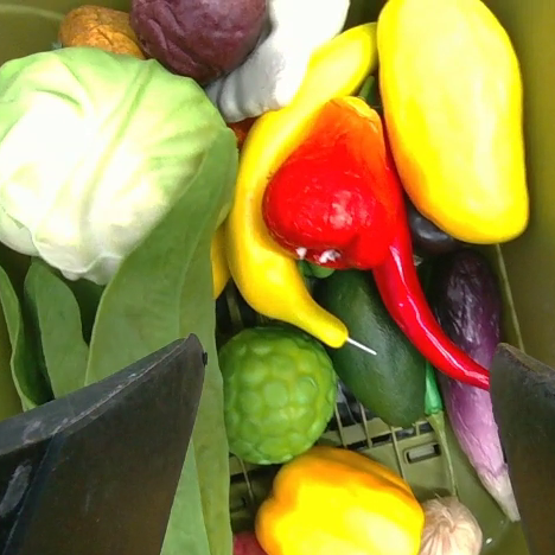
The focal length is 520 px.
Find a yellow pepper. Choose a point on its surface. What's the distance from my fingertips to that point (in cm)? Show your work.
Where the fingertips would meet: at (343, 354), depth ~ 14.9 cm
Yellow pepper: at (339, 521), depth ~ 25.7 cm
Forward = object depth - fingertip depth = 25.7 - 14.9 = 10.8 cm
Right of the fingertips ~ -0.3 cm
Down from the fingertips ~ 9.8 cm
Total distance = sqrt(forward**2 + right**2 + down**2) = sqrt(10.8**2 + (-0.3)**2 + 9.8**2) = 14.6 cm
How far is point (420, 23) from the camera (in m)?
0.218
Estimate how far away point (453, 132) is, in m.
0.222
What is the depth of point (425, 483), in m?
0.327
